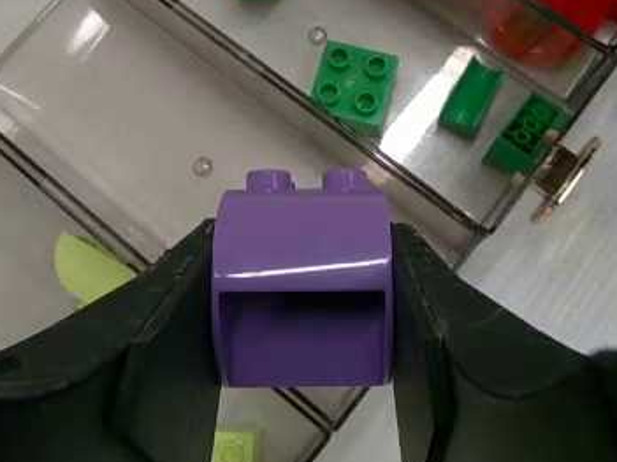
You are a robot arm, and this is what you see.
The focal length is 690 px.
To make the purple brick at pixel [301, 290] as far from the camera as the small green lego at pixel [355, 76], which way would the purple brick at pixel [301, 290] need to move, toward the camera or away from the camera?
away from the camera
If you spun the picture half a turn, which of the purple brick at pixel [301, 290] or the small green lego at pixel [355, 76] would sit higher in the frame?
the purple brick
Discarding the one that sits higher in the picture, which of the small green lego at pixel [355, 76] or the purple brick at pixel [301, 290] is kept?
the purple brick
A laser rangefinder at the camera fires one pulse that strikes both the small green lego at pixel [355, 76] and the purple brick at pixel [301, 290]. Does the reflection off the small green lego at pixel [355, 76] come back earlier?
no
